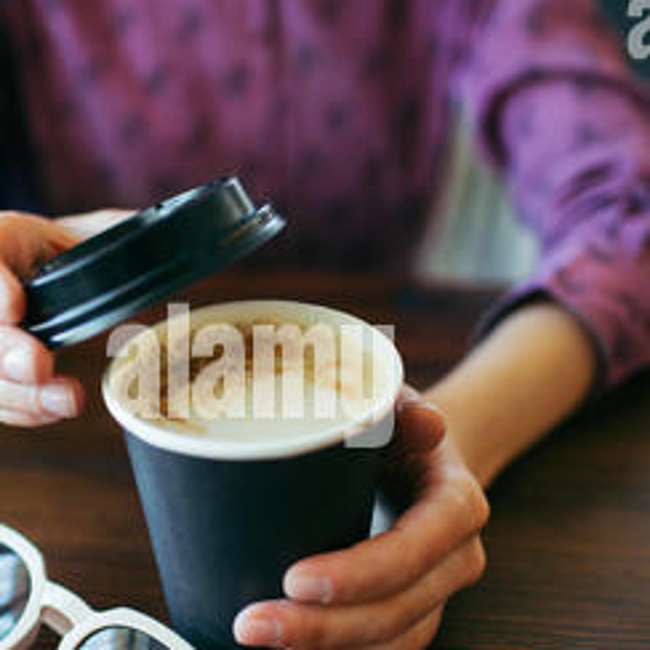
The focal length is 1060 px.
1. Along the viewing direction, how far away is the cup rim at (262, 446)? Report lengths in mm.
304
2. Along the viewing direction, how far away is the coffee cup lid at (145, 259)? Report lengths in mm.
306
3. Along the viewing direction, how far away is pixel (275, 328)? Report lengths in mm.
383
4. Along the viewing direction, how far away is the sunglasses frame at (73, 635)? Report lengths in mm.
364
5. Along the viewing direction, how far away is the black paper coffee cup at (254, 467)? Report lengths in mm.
309
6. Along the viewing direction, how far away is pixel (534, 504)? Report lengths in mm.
467
